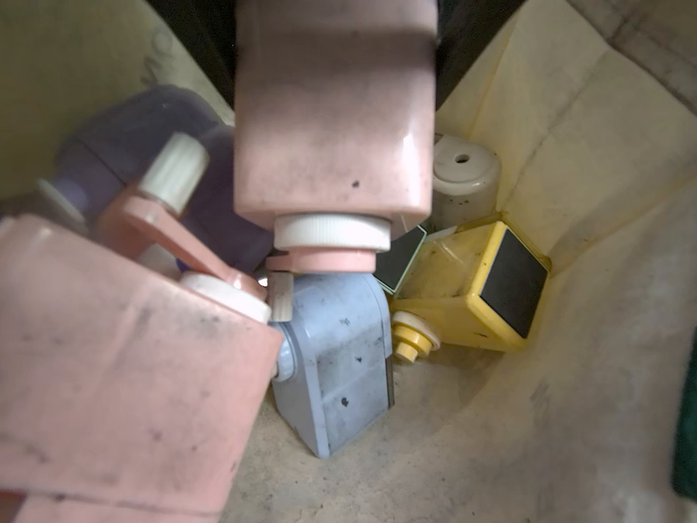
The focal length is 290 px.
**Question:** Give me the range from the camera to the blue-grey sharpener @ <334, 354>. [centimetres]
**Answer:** 14.2 centimetres

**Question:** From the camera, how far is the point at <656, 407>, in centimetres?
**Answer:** 7.4 centimetres

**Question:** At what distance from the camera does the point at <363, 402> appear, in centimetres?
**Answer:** 15.9 centimetres

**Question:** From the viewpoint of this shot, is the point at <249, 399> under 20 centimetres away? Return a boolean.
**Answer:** true

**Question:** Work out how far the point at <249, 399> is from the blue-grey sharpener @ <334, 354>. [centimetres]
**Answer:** 6.3 centimetres

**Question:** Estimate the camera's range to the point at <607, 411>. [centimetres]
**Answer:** 8.3 centimetres

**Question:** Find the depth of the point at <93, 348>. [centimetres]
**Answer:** 6.2 centimetres

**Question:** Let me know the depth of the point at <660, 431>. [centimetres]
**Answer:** 7.1 centimetres

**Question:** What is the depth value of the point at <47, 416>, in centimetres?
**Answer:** 5.8 centimetres

